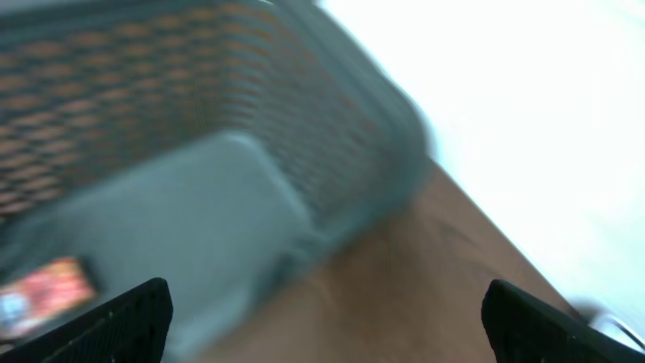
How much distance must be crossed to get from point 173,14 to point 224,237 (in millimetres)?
268

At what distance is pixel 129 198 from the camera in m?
0.434

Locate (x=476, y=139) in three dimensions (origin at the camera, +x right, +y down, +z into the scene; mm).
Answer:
(260, -72, 561)

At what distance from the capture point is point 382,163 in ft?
1.011

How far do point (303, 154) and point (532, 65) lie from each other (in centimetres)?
33.7

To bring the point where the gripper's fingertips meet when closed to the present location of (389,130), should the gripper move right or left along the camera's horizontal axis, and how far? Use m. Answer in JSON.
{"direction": "right", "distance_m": 0.060}

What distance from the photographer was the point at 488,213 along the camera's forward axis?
610mm

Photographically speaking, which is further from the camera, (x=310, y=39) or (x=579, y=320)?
(x=579, y=320)

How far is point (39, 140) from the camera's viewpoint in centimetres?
33.3

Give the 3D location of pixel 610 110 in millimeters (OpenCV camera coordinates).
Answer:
(354, -89, 402)

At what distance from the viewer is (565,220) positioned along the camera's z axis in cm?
50.3

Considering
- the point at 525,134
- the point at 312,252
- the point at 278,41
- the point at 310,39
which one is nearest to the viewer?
the point at 312,252

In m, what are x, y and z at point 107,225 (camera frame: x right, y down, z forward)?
(-0.276, 0.055, 0.412)

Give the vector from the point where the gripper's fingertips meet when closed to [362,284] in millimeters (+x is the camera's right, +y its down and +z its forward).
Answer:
(57, 121, 398)

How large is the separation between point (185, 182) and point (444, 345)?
44.5 cm

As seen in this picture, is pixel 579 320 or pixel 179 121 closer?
pixel 179 121

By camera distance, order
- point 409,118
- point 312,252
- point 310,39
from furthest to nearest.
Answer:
1. point 310,39
2. point 409,118
3. point 312,252

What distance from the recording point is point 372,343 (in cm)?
45.7

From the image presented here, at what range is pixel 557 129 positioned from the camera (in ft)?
1.492

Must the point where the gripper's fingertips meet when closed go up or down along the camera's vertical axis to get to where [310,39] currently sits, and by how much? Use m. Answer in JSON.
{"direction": "up", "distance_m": 0.181}

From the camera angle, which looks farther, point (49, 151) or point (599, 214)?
point (599, 214)

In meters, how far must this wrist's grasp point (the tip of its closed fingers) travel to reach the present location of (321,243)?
0.120

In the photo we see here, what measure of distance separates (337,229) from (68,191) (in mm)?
377

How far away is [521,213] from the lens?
556 mm

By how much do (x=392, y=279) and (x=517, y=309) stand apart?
1.479 feet

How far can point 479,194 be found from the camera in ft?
1.984

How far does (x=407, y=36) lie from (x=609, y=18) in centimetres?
28.1
